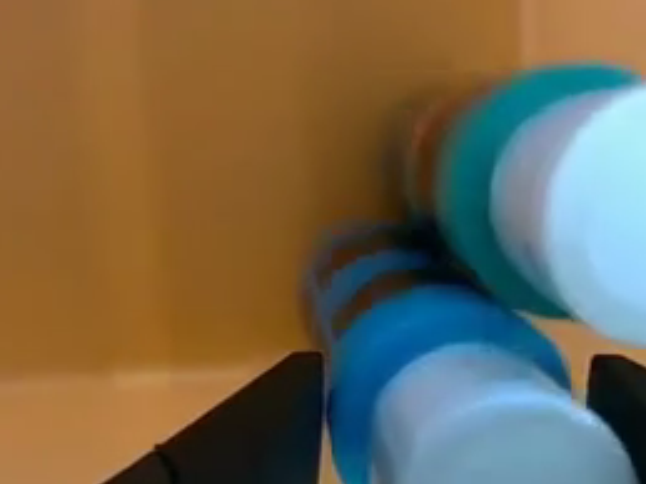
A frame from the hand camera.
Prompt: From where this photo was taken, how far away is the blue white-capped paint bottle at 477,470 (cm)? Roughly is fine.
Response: about 8 cm

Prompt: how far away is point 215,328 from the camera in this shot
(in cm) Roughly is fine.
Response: about 18 cm

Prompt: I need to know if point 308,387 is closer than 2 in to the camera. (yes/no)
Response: no

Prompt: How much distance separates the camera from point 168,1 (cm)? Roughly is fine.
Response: about 17 cm

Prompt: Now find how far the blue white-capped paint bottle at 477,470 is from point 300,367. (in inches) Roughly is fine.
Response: about 1 in

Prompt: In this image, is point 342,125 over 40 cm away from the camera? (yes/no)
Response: no

